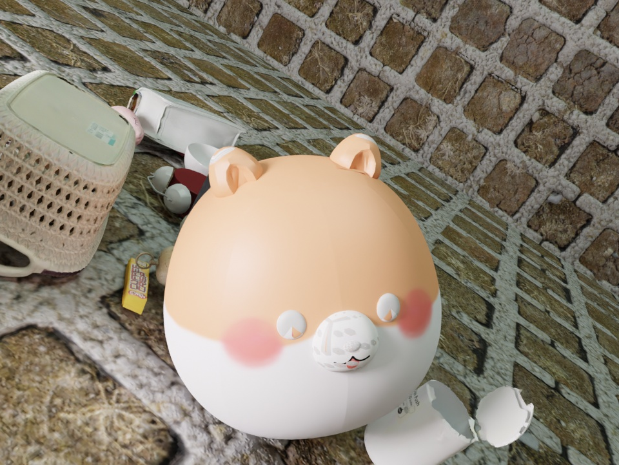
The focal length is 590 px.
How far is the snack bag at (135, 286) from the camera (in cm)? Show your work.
Endpoints: (136, 259), (130, 310)
True size: about 5.8 cm
Apparent size = sqrt((136 - 130)^2 + (310 - 259)^2) = 51 px
Distance = focal length * true size / apparent size = 590 * 5.8 / 51 = 67.1 cm
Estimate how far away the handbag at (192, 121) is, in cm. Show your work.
Endpoints: (128, 100), (235, 144)
True size: about 22.0 cm
Apparent size = sqrt((235 - 128)^2 + (144 - 100)^2) = 116 px
Distance = focal length * true size / apparent size = 590 * 22.0 / 116 = 111.9 cm
